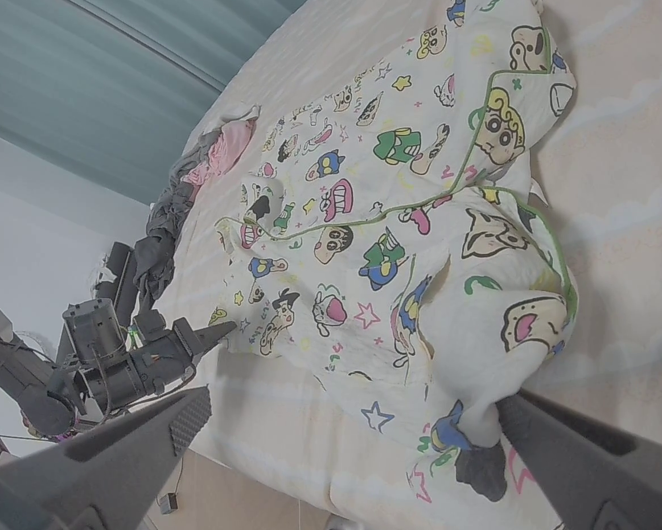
| distance between the surface at (546, 164) and the surface at (301, 187) | 28.4 cm |
| more distant: the surface at (156, 369) or the surface at (301, 187) | the surface at (301, 187) |
| depth of the surface at (609, 290) | 12.5 cm |
| camera depth of the surface at (143, 45) | 118.9 cm |
